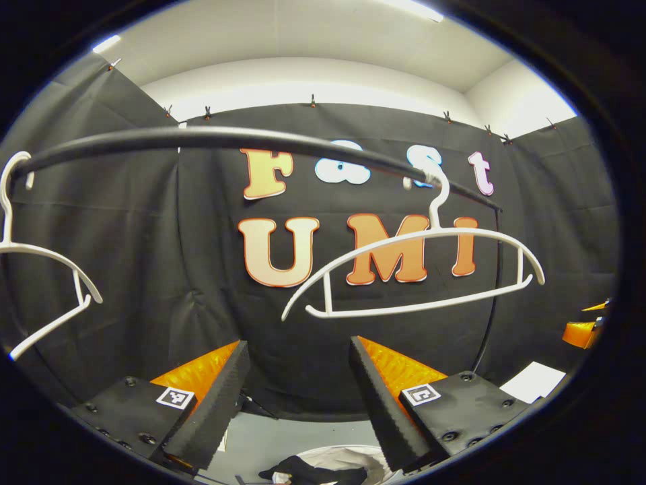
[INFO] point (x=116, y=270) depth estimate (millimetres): 407
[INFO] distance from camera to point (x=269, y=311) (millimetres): 854
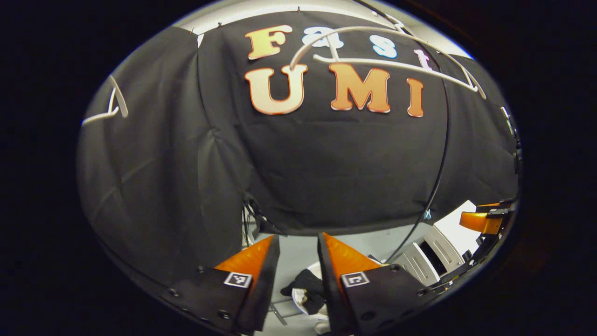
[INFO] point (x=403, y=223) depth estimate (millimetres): 1020
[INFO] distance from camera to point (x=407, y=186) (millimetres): 824
